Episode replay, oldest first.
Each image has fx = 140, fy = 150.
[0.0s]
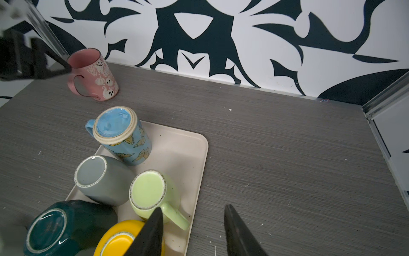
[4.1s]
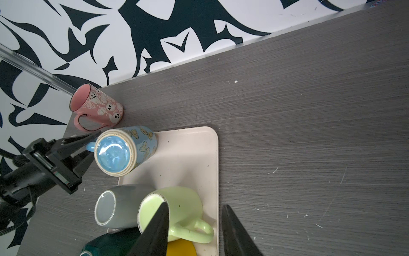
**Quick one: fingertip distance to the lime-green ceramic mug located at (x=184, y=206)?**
6.0in

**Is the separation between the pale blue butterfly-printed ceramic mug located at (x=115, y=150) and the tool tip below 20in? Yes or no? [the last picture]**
yes

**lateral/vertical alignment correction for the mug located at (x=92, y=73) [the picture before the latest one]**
left 11.1in, up 1.6in

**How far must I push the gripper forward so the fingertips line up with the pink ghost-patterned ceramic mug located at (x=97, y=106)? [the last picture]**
12.9in

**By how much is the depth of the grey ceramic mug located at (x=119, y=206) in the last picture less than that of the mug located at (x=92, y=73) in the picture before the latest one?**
5.2in

